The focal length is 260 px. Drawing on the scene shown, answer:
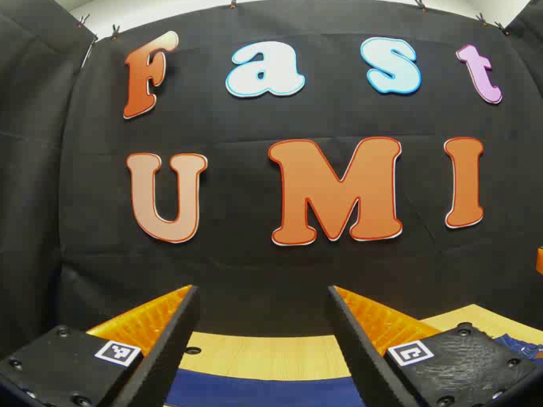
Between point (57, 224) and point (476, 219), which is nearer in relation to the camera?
point (476, 219)

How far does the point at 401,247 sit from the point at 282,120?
53.9 centimetres

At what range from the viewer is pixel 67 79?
0.648 m

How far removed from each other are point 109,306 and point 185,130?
793mm

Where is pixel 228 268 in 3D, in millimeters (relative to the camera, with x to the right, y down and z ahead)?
(-125, 220, 720)

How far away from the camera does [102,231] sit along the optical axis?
2.391 feet

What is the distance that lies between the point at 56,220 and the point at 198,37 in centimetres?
90.6

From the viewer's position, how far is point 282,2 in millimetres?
621

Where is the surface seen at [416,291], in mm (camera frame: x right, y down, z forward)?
(447, 320, 653)

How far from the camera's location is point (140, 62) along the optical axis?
2.188ft

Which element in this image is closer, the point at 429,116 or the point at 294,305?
the point at 429,116

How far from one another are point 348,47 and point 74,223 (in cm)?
116.2

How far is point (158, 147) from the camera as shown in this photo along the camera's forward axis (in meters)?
0.694

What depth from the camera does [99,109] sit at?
2.273 ft

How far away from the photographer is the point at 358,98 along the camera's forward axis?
646 millimetres

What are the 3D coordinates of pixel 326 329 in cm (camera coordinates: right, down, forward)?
(18.6, 48.5, 74.5)

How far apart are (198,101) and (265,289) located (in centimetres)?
66.5

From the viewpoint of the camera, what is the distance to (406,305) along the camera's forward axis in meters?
0.671

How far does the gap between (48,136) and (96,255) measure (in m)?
0.528

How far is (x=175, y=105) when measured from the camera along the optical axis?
0.678 m
